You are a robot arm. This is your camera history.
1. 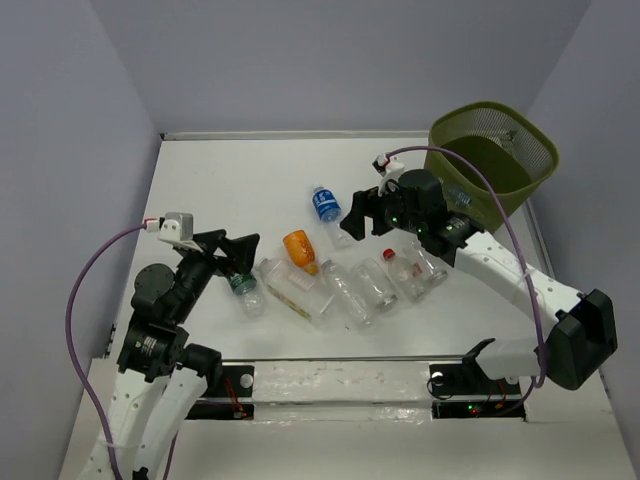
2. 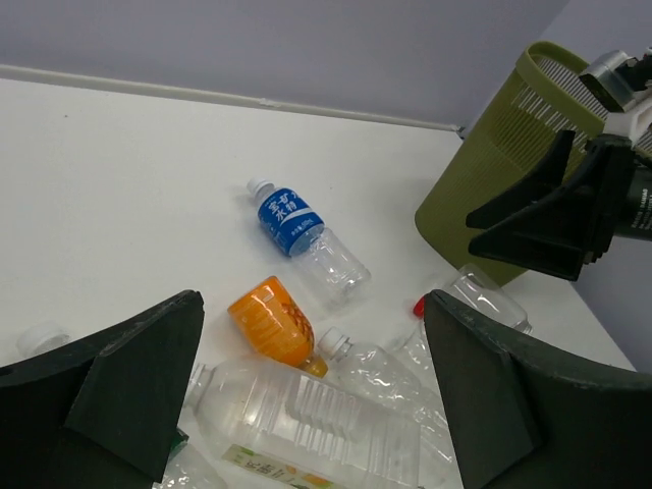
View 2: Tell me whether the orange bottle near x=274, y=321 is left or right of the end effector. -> left
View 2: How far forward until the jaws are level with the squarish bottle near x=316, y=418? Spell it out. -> two centimetres
